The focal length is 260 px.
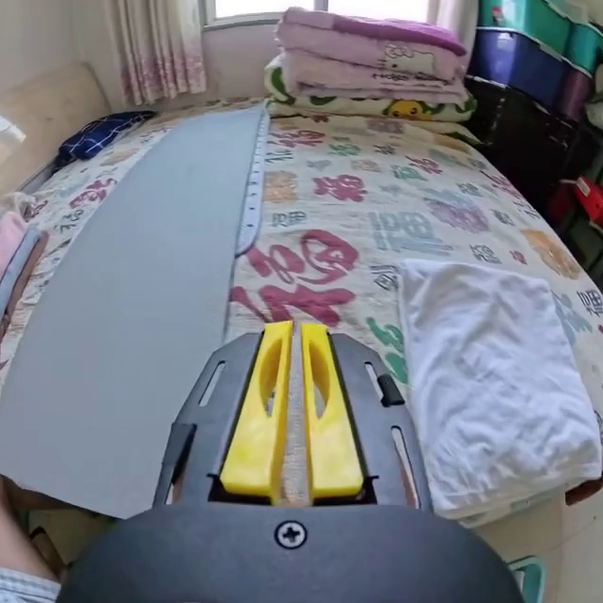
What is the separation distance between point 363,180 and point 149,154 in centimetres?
132.6

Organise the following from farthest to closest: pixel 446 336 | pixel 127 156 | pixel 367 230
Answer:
pixel 127 156
pixel 367 230
pixel 446 336

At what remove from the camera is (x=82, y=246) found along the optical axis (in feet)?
2.747

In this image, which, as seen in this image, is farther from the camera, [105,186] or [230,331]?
[105,186]

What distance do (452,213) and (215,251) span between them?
3.088ft

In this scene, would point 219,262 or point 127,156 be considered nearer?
point 219,262

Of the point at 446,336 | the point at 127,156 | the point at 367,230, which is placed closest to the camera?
the point at 446,336

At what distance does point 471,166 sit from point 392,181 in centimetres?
77.3

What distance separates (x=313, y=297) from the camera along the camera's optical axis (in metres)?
0.693

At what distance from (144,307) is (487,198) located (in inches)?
61.37

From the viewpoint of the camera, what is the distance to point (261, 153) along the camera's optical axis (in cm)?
125.1

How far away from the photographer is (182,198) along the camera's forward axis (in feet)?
3.260

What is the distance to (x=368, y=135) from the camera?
1476 millimetres

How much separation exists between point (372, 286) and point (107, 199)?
4.232 feet

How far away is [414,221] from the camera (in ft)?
3.007

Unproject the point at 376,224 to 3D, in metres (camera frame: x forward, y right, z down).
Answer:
(0.892, 0.263, -0.275)

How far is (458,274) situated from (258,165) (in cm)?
98.5

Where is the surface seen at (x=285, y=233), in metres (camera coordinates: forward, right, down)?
(0.846, -0.052, -0.222)

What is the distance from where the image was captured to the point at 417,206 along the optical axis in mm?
985

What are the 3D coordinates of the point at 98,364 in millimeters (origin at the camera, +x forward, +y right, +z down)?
(542, -525, 146)

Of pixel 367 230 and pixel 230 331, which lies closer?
pixel 230 331

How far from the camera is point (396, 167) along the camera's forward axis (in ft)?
3.935

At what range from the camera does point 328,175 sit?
3.630 ft
